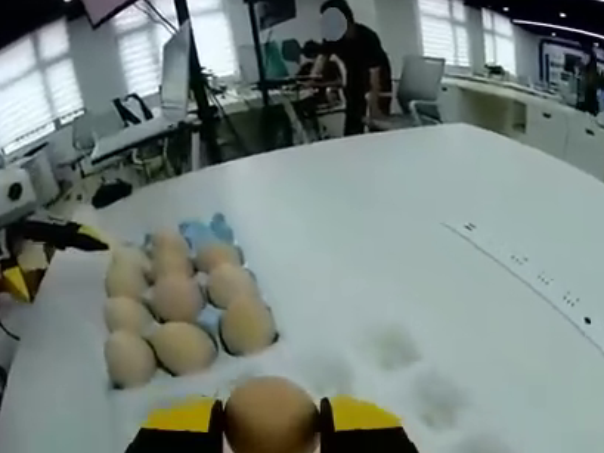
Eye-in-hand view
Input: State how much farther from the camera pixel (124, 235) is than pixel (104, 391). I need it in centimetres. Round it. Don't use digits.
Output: twenty-five centimetres
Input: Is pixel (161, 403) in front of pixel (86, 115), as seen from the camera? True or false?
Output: true
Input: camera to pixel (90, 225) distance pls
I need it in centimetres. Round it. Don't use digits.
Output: fifty-one centimetres
